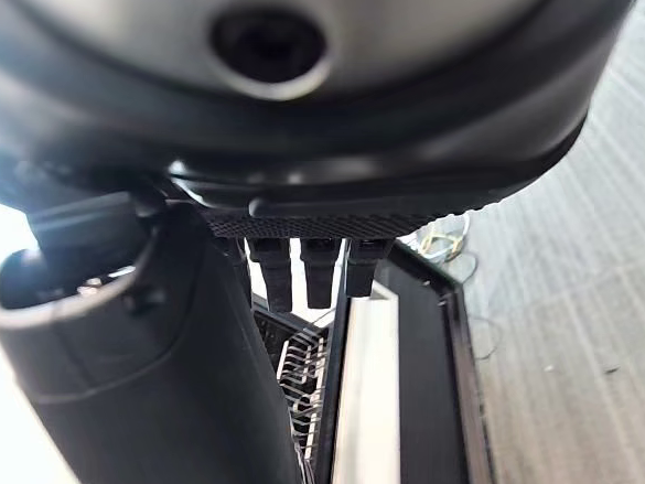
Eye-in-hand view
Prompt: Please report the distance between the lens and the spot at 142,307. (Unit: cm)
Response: 4.6cm

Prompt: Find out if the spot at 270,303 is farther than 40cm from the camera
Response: No

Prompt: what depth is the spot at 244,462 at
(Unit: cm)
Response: 6.0cm

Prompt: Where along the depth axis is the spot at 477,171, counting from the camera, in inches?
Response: 2.5in

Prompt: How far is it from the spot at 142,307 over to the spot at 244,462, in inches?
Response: 1.5in

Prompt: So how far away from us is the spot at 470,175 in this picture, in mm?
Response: 64mm

